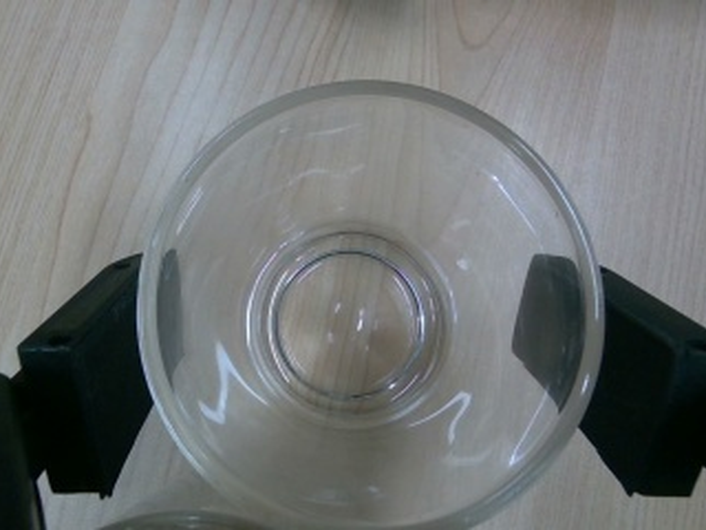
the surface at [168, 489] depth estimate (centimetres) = 13.7
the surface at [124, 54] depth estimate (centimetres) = 17.1
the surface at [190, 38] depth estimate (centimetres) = 17.3
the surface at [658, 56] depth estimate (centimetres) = 17.9
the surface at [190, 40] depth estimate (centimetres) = 17.3
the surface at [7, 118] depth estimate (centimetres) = 16.5
